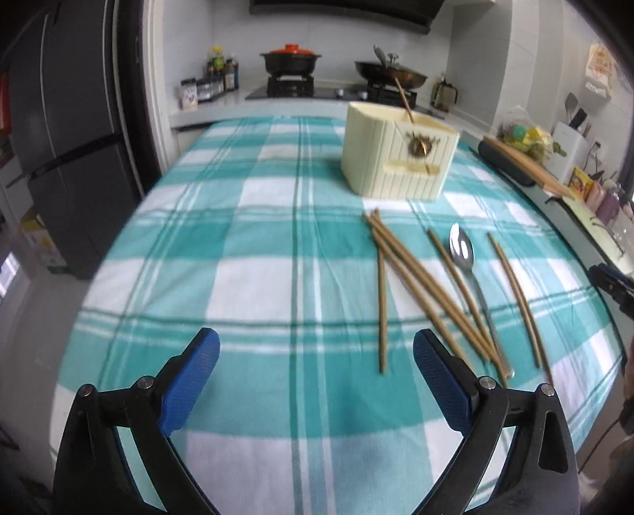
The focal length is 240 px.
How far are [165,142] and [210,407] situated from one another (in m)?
0.799

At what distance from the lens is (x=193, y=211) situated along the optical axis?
312mm

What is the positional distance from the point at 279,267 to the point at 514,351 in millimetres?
275

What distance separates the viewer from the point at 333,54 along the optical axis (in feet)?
3.020

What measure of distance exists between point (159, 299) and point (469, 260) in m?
0.359

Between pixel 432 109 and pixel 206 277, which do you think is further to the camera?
pixel 432 109

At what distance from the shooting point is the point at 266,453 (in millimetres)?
129

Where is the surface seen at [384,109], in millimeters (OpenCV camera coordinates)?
(121, -268, 357)

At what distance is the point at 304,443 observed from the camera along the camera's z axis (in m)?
0.137

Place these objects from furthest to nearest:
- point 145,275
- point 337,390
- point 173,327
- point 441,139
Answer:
point 441,139
point 145,275
point 173,327
point 337,390

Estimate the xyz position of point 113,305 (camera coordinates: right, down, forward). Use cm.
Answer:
(-21.9, 4.6, 19.5)

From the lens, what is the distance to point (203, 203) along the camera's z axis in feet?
1.068

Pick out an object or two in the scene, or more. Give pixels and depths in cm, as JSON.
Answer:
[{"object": "checked cloth", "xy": [237, 246], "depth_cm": 26.9}, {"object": "holder", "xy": [398, 159], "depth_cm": 31.0}, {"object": "steel spoon", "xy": [469, 273], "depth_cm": 26.2}]

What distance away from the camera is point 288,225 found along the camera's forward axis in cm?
29.9

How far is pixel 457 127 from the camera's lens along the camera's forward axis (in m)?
0.698

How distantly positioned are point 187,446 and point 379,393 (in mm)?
153

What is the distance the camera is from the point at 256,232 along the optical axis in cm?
28.7

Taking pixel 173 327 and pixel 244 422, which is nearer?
pixel 244 422
